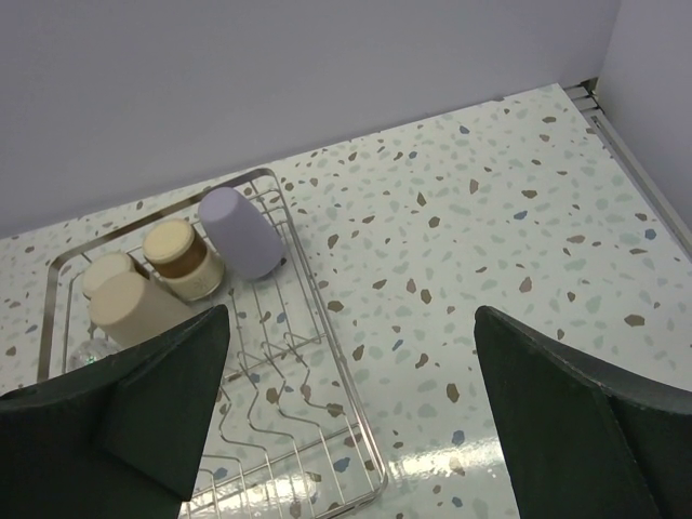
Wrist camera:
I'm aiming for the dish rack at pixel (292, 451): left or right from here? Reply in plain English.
That's left.

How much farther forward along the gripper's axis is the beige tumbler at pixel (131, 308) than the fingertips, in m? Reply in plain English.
Still 0.142 m.

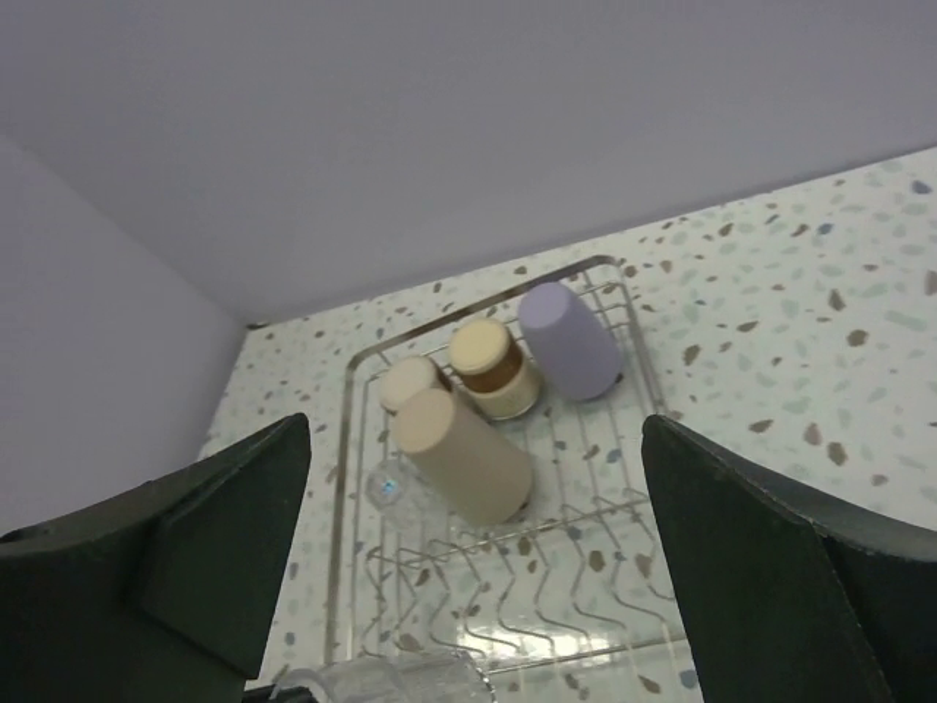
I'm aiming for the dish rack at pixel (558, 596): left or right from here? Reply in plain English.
That's right.

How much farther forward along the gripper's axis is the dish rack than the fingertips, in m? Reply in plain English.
Still 0.080 m.

